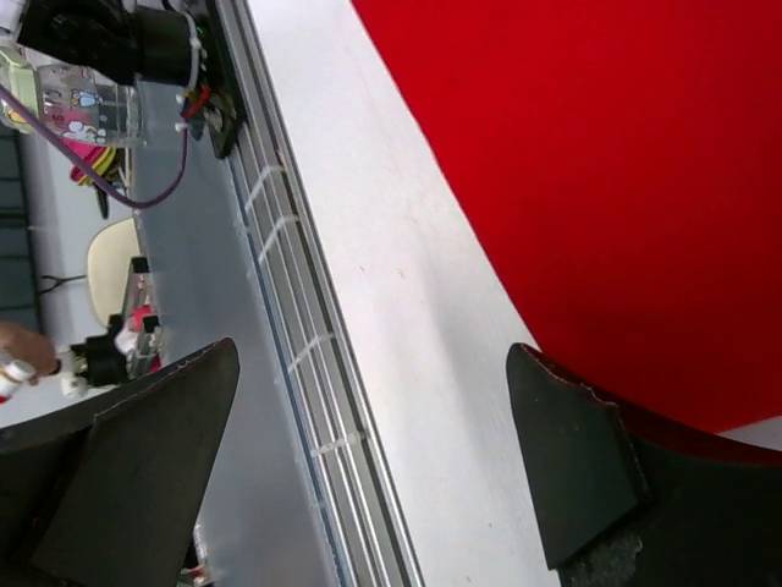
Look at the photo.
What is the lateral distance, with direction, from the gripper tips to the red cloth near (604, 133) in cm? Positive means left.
-7.6

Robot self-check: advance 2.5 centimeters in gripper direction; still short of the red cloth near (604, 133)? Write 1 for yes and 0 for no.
1

